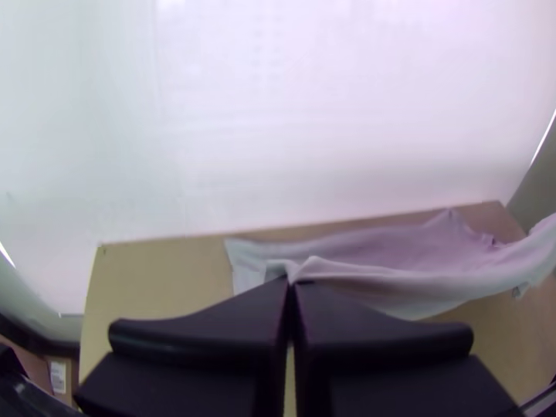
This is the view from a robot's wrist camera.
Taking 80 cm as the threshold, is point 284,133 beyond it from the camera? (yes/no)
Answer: no
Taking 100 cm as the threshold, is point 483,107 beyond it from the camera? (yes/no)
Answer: no
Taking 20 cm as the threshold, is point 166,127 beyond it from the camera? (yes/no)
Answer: yes
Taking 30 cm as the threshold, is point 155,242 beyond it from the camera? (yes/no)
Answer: yes
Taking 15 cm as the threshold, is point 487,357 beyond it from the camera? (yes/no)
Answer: yes
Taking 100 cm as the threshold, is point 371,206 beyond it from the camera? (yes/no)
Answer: no
